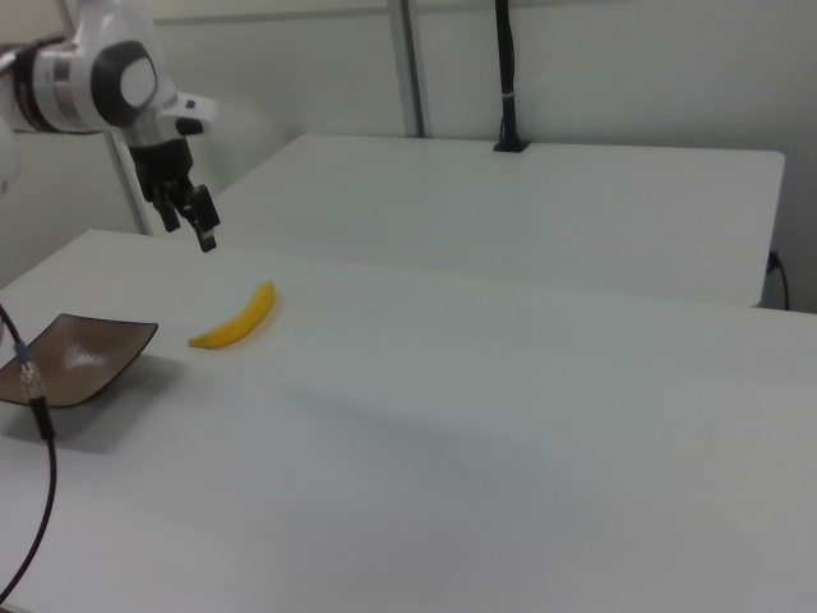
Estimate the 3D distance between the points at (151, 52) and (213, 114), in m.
0.10
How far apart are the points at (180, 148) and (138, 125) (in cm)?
6.6
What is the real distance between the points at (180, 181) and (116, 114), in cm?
17.4
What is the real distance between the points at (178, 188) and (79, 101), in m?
0.20
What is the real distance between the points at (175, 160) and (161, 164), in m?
0.02
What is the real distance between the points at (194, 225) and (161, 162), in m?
0.10
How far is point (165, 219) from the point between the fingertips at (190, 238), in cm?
4.9
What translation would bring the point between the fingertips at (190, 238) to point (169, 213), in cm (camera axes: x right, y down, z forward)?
-3.4, -3.6, 0.9
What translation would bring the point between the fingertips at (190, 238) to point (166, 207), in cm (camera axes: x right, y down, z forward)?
-3.6, -4.5, 0.3
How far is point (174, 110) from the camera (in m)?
0.97
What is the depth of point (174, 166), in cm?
102.0
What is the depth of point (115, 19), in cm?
88.4
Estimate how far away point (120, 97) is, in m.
0.86
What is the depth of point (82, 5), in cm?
88.5
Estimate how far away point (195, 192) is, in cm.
102.4
